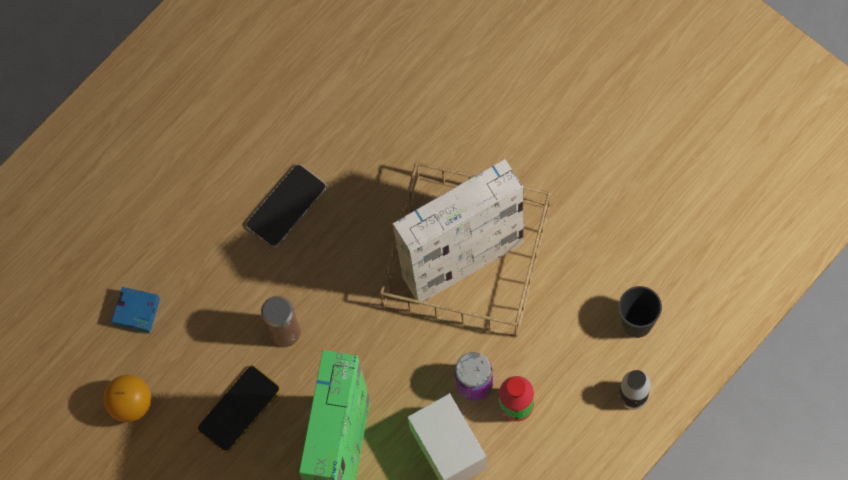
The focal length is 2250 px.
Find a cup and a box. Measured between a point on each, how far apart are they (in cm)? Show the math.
Cup: pixel (639, 310), depth: about 378.1 cm
Box: pixel (447, 441), depth: about 363.6 cm
Gap across the image: about 38.4 cm
Depth gap = 378.1 - 363.6 = 14.5 cm
Distance = sqrt(gap across the image^2 + depth gap^2) = sqrt(38.4^2 + 14.5^2) = 41.0 cm
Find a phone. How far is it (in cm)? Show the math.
Position in the image: (238, 408)
Edge pixels: (211, 441), (266, 375)
Span in pixels = sqrt((266 - 211)^2 + (441 - 375)^2) = 86 px
Physical span: about 14.3 cm
Depth = focal length * physical span / span in pixels = 2250 * 14.3 / 86 = 374.1 cm
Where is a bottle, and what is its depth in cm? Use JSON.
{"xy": [635, 389], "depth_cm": 363.8}
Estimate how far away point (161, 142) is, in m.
3.918
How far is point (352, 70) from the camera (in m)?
3.943
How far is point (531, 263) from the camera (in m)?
3.741
